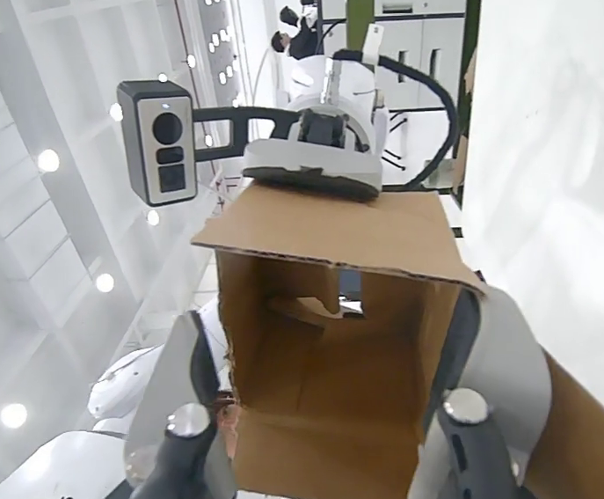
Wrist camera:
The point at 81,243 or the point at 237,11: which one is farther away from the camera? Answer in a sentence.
Of the point at 81,243 and the point at 237,11, the camera is farther from the point at 237,11.
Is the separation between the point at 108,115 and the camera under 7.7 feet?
no
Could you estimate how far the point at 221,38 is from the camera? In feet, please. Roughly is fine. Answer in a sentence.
From the look of it, the point at 221,38 is 22 feet from the camera.
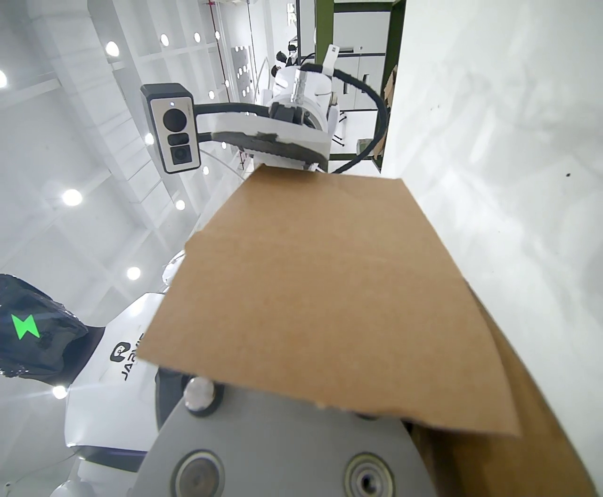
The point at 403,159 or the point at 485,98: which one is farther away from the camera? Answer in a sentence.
Of the point at 403,159 and the point at 485,98, the camera is farther from the point at 403,159.
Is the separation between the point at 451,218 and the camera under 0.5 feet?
no
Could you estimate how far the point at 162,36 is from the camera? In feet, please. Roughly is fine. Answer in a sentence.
From the look of it, the point at 162,36 is 13 feet from the camera.
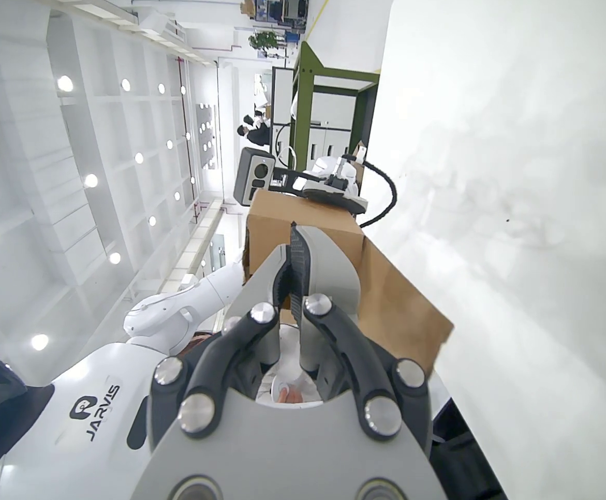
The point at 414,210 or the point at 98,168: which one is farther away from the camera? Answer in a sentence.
Of the point at 414,210 and the point at 98,168, the camera is farther from the point at 98,168.
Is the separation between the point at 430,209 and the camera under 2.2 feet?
yes
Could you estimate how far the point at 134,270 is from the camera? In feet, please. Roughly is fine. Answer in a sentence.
From the look of it, the point at 134,270 is 16 feet from the camera.
